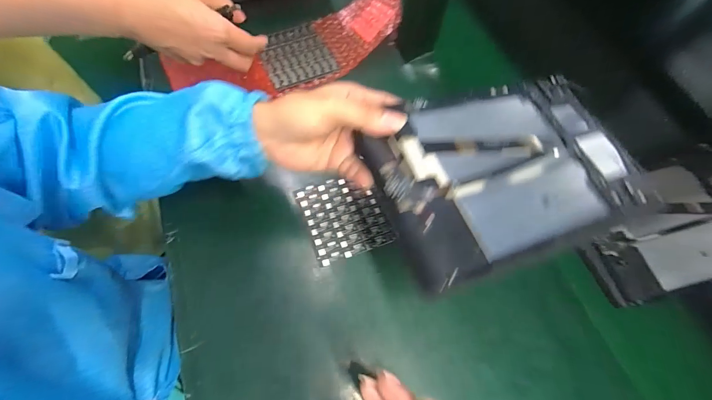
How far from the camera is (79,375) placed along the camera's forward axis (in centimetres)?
25.9

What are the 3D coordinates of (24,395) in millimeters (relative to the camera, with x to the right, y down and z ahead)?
(-219, 129, 217)

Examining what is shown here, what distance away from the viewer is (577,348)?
1.056ft

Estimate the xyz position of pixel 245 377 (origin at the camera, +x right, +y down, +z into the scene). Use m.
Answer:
(-0.098, 0.158, 0.293)

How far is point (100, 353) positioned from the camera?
28.6 cm

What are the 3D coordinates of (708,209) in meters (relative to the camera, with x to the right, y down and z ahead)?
(0.421, 0.011, 0.394)

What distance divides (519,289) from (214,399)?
30.5cm

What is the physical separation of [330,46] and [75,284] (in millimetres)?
408

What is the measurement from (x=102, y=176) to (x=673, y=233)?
59.2cm

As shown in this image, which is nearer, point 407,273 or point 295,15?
point 407,273

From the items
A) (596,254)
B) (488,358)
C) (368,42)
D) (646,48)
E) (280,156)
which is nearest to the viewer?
(280,156)

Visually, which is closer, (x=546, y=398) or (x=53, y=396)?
(x=53, y=396)

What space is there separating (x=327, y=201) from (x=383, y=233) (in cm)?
7.3

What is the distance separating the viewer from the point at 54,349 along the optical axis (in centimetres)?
24.7

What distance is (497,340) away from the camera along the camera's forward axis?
32.1cm

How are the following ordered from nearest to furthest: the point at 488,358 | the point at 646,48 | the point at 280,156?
the point at 280,156
the point at 488,358
the point at 646,48

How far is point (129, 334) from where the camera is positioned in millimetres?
336

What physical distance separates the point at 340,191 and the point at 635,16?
2.604ft

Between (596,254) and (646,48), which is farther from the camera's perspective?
(646,48)

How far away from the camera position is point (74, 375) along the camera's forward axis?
25.4 centimetres

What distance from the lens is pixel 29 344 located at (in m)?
0.231

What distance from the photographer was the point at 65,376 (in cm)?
24.8

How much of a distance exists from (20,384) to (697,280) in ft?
1.999
